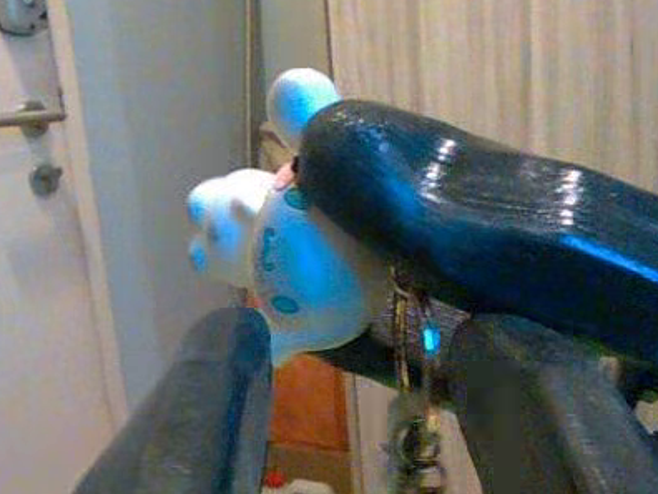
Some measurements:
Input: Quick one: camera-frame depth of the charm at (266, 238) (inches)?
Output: 4.7 inches
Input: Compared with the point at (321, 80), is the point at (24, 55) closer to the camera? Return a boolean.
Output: False
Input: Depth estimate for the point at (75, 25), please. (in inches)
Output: 34.7 inches
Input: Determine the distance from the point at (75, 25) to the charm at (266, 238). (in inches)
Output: 34.4 inches
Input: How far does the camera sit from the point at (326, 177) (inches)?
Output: 4.2 inches
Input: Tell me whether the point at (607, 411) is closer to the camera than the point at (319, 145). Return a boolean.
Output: True
